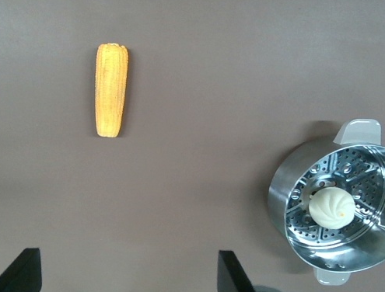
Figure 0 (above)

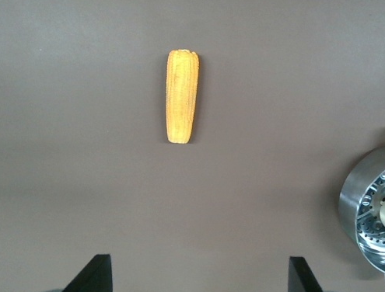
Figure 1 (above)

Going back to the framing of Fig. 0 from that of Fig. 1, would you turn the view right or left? right
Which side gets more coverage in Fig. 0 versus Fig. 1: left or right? right
